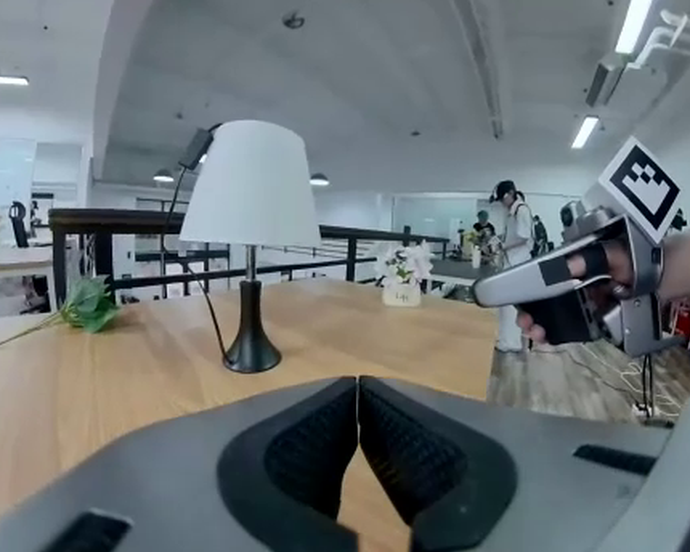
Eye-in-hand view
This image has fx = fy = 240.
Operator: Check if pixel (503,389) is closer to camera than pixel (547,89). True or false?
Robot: true
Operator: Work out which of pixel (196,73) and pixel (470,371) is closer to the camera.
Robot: pixel (470,371)
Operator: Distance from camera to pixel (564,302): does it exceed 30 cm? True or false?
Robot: false
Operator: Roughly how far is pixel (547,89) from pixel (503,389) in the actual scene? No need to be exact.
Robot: 456 cm
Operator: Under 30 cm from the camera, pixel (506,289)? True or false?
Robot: true
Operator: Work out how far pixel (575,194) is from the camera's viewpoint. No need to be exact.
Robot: 379 cm
